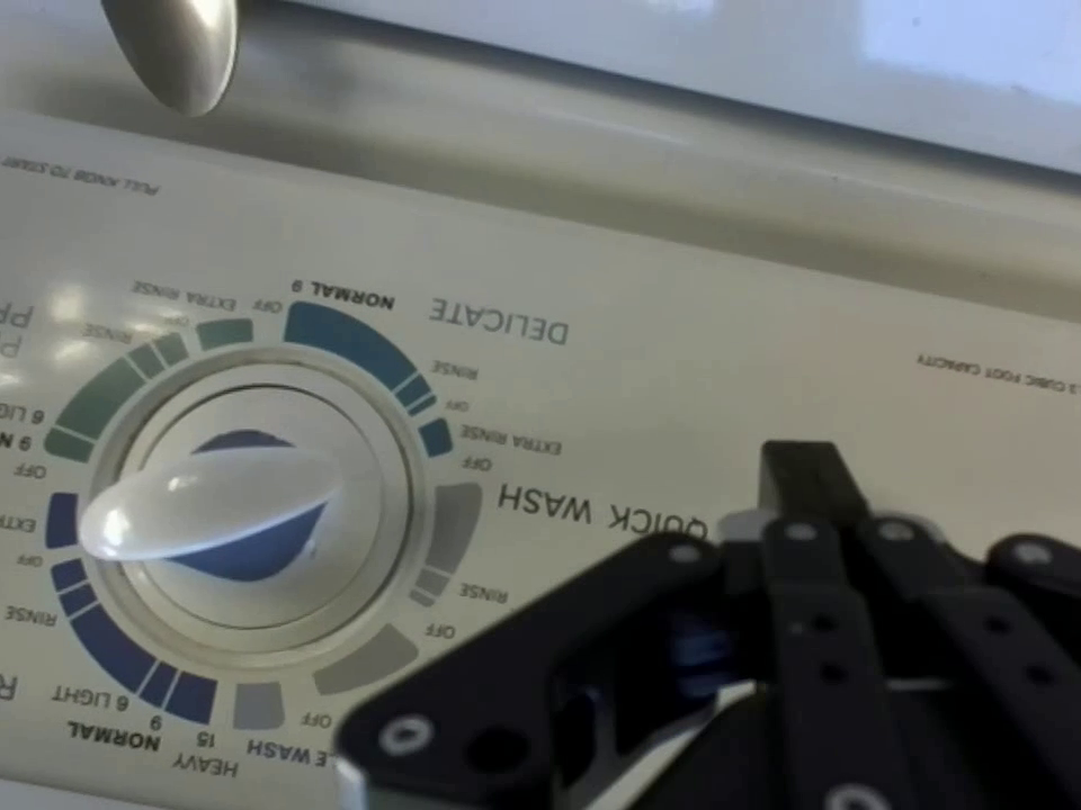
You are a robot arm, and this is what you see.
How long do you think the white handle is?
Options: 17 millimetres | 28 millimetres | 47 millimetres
47 millimetres

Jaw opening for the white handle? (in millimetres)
18 millimetres

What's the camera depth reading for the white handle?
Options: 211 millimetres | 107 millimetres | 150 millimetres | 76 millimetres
150 millimetres

